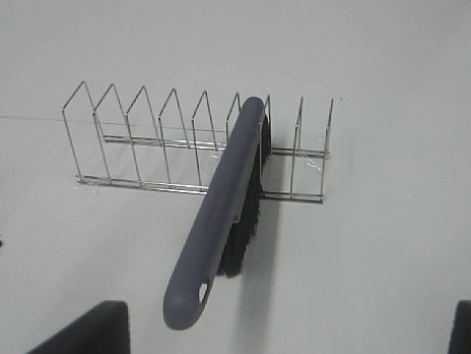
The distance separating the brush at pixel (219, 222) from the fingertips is 30.2 cm.
